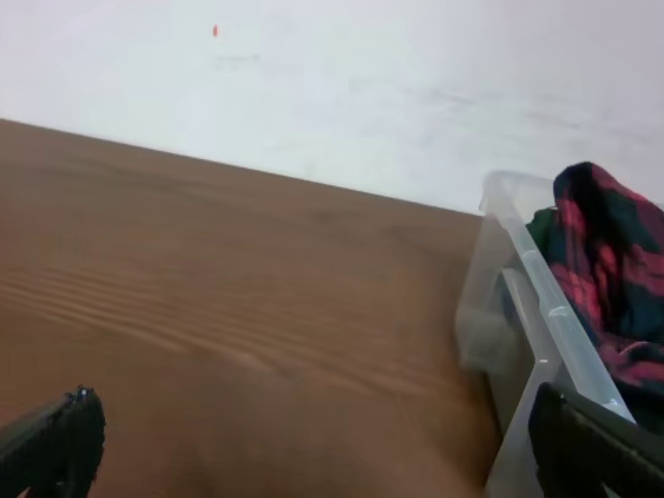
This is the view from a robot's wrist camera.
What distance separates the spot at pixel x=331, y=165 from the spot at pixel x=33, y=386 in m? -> 0.440 m
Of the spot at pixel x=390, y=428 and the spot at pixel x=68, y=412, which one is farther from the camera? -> the spot at pixel x=390, y=428
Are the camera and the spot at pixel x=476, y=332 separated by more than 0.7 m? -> no
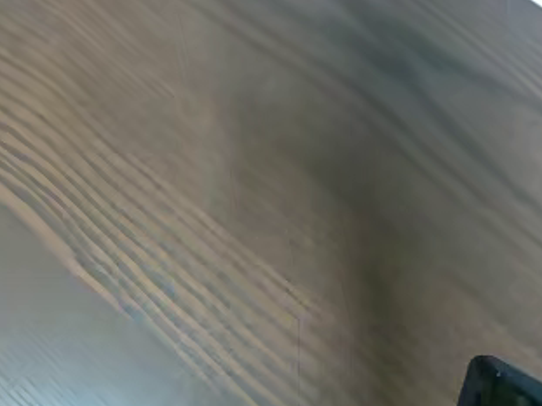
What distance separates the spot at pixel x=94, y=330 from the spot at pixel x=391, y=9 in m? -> 0.304 m
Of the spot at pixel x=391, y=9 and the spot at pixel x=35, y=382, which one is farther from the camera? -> the spot at pixel x=391, y=9
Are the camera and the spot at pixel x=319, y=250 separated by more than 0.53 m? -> no
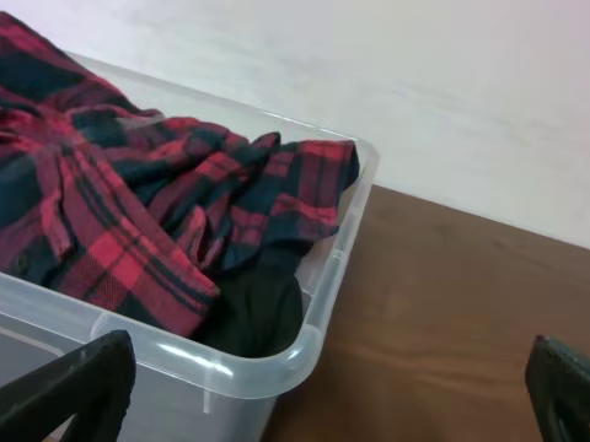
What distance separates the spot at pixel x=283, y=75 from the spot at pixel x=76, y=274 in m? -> 0.461 m
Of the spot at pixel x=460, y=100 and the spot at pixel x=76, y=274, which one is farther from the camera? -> the spot at pixel x=460, y=100
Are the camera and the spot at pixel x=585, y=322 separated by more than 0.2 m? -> yes
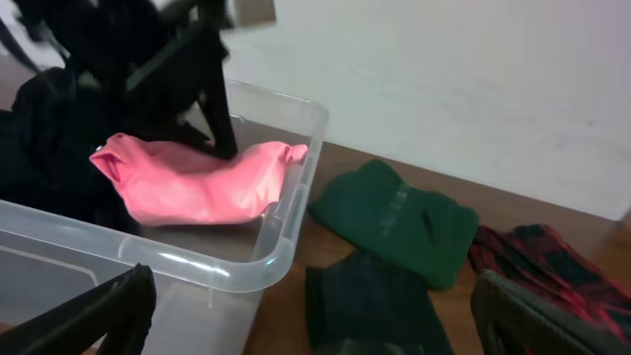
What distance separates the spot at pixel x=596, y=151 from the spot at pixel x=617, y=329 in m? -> 0.379 m
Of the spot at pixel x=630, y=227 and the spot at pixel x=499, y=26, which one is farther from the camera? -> the spot at pixel x=630, y=227
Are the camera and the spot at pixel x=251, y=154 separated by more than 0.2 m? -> yes
